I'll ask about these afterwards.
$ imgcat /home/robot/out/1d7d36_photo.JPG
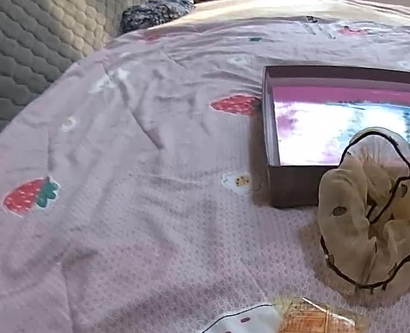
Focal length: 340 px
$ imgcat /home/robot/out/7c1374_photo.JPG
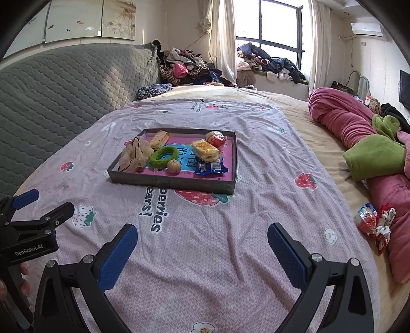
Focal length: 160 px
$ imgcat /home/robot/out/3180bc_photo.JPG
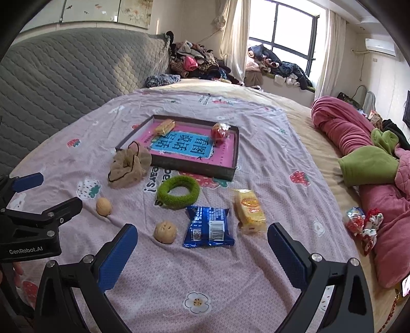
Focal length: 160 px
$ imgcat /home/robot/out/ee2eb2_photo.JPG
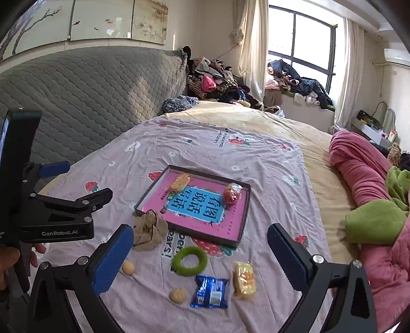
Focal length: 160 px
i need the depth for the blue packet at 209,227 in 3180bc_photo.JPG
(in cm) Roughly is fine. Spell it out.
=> twenty-two centimetres
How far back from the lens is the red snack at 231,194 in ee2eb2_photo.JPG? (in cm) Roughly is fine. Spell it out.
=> forty-seven centimetres
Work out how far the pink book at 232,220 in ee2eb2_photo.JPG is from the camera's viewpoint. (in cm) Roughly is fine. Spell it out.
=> forty-four centimetres
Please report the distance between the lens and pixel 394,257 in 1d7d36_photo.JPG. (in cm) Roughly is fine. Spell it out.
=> sixteen centimetres
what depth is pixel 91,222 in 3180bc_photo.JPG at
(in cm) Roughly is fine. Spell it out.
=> twenty-two centimetres
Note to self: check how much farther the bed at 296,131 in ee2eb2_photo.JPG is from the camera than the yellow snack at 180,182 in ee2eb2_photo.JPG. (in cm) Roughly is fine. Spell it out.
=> sixty-five centimetres
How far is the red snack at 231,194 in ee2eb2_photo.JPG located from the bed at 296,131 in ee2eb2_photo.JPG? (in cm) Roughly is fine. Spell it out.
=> one hundred six centimetres
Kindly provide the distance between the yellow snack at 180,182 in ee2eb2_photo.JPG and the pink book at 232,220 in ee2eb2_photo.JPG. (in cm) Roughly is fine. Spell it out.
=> twenty-one centimetres
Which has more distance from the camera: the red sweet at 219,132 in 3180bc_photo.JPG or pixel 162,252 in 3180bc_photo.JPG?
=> the red sweet at 219,132 in 3180bc_photo.JPG
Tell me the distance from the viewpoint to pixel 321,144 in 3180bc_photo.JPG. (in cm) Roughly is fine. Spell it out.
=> fifty-eight centimetres
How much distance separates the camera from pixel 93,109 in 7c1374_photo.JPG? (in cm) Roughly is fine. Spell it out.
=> seventy-one centimetres
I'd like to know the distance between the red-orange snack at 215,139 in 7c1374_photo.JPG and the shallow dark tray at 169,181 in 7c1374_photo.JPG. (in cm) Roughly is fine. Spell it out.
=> sixteen centimetres
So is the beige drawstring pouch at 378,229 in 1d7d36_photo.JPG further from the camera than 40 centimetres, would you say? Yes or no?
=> no
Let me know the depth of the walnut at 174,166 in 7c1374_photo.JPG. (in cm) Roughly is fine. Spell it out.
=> thirty-five centimetres
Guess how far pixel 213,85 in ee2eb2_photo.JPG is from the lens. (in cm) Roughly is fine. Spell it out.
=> one hundred seventy centimetres
